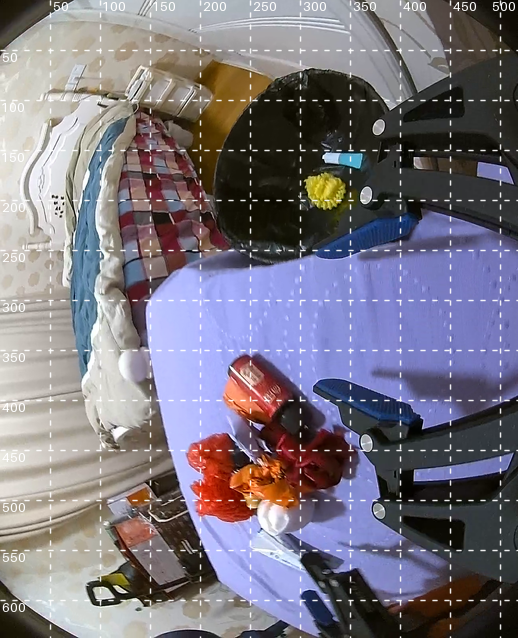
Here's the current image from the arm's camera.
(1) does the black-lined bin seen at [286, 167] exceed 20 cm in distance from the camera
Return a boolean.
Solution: true
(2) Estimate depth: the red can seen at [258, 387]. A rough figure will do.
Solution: 17 cm
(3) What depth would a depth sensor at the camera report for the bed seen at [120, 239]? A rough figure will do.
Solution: 54 cm
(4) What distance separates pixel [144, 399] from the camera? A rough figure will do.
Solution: 45 cm
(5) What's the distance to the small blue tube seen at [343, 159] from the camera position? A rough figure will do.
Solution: 29 cm
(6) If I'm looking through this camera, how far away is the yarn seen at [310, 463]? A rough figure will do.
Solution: 14 cm
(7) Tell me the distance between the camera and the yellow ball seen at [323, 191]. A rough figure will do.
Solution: 30 cm
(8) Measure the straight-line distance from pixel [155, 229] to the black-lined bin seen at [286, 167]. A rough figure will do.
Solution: 43 cm
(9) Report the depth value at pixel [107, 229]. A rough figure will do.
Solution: 53 cm
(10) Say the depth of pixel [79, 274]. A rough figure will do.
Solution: 94 cm
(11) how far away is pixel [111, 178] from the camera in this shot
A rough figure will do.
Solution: 62 cm
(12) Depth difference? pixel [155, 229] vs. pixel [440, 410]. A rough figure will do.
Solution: 51 cm
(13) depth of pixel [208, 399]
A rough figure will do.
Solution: 26 cm
